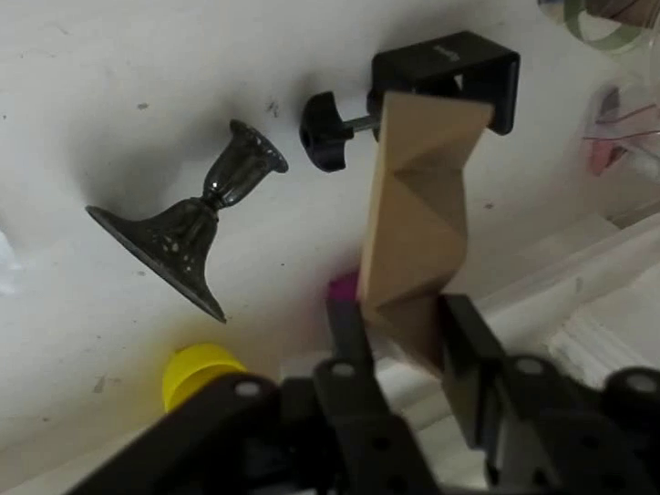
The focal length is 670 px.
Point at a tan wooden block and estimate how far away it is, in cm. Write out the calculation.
Pixel: (418, 211)
Edge pixels: (396, 344), (439, 99)
Span in the image = sqrt((439 - 396)^2 + (344 - 99)^2) = 249 px
Real span ≈ 5.8 cm
Distance from the camera = focal length * real span / span in the image = 670 * 5.8 / 249 = 15.6 cm
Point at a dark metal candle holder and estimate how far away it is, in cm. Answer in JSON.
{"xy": [186, 233], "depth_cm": 35.3}
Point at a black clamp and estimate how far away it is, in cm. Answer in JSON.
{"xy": [447, 66], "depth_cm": 37.3}
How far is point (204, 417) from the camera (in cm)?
11.1
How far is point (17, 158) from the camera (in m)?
0.347
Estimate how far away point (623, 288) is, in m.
0.513
